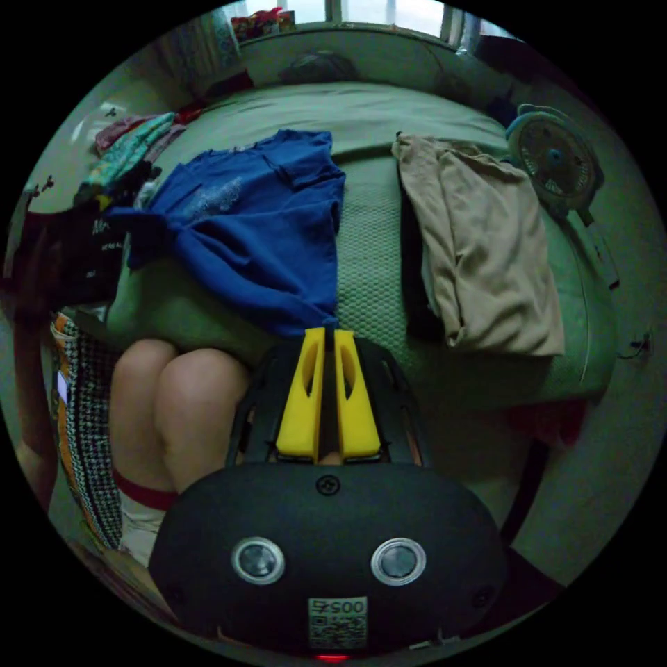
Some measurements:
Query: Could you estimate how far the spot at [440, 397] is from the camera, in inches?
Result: Seen from the camera, the spot at [440, 397] lies at a depth of 9.9 in.
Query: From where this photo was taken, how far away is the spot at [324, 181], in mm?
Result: Along the camera's viewing axis, the spot at [324, 181] is 278 mm out.
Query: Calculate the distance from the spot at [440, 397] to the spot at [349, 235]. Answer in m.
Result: The segment joining the spot at [440, 397] and the spot at [349, 235] has a length of 0.274 m.
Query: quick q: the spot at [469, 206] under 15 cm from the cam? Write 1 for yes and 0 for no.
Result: 0
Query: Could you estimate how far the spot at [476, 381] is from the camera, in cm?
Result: The spot at [476, 381] is at a depth of 23.7 cm.
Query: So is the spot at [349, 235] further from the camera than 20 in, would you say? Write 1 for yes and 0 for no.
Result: 0
